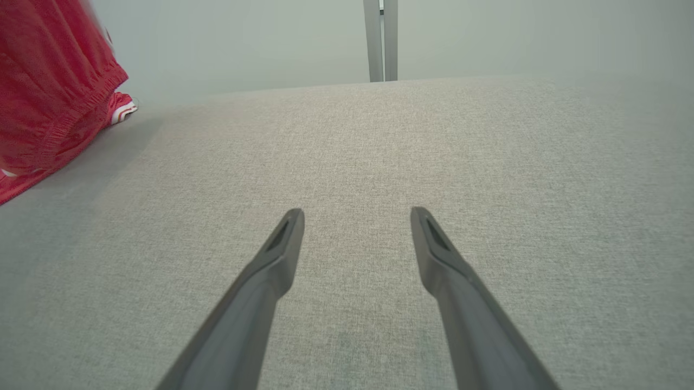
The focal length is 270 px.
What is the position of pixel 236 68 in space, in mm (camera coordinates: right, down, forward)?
(-310, -354, 743)

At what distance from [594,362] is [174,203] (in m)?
0.336

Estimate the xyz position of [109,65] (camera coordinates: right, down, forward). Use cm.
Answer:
(-30.7, -16.7, 33.3)

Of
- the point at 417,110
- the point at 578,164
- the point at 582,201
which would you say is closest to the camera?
the point at 582,201

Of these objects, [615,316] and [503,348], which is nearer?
[503,348]

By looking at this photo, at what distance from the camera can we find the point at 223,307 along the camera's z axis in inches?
2.59

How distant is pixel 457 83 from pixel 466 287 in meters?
0.387

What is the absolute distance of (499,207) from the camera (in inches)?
8.17

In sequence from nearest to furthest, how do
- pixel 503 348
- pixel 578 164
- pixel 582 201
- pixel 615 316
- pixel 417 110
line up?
pixel 503 348
pixel 615 316
pixel 582 201
pixel 578 164
pixel 417 110

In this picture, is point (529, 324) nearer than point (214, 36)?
Yes

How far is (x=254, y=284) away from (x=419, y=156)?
0.715 feet

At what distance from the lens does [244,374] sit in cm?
5.8

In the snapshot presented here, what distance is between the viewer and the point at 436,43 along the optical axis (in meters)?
0.635

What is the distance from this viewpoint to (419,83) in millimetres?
405

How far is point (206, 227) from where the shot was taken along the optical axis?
0.760 ft

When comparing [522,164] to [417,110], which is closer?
[522,164]

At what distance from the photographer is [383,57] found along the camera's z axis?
2.225 ft

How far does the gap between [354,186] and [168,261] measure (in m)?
0.167

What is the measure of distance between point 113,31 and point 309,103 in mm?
746

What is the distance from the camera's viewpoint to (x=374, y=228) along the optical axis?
0.680 ft

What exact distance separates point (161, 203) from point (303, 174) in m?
0.145

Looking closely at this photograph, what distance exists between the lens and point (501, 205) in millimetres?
209

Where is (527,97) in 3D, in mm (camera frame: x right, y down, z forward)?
(225, -121, 327)
